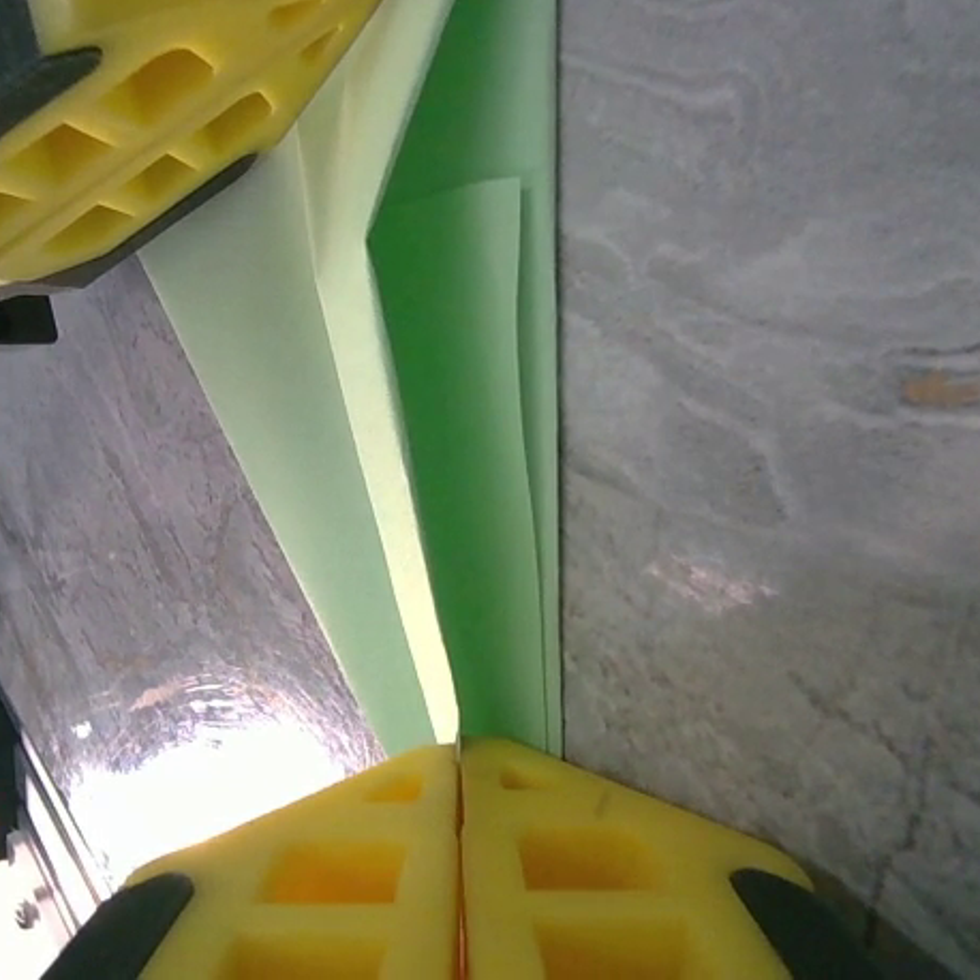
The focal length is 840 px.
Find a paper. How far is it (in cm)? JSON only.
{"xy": [358, 300], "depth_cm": 10.0}
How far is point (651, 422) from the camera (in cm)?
7.5
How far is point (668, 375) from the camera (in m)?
0.073
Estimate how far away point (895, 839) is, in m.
0.063
